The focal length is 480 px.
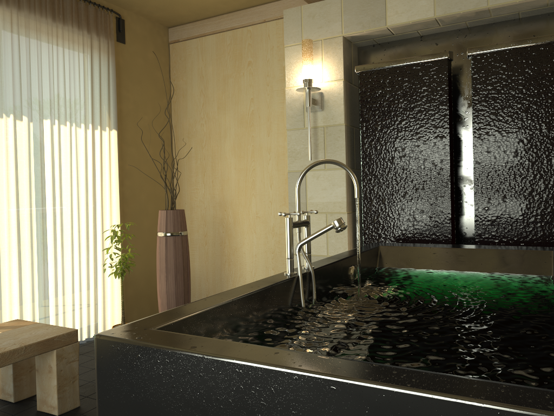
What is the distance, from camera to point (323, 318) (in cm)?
166

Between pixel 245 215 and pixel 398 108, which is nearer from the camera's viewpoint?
pixel 398 108

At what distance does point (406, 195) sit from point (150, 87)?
2488 mm

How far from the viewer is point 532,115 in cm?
280

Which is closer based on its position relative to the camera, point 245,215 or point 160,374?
point 160,374

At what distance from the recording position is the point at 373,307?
5.90ft

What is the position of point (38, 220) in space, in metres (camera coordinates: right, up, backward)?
(-1.64, -0.14, -3.30)

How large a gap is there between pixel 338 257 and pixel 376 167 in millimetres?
1103

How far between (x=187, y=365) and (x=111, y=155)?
3136 millimetres

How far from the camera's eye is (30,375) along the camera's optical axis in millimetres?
2616

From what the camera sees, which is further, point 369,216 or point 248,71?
point 248,71

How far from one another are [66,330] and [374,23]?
2.65 meters

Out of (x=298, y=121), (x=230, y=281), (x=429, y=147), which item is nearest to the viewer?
(x=429, y=147)

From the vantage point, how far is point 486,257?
2510mm

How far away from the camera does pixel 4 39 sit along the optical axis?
3.10 metres

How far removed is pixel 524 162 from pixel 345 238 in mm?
1215

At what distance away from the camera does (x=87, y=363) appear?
3132mm

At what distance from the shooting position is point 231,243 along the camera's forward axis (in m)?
4.23

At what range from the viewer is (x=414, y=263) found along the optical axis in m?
2.67

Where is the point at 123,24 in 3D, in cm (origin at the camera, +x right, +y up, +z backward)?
(-129, 148, -403)

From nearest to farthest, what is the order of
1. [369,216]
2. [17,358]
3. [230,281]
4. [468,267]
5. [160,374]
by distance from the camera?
1. [160,374]
2. [17,358]
3. [468,267]
4. [369,216]
5. [230,281]

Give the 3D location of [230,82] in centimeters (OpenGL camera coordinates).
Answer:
(-40, 104, -420)

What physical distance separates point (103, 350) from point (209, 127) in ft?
11.0
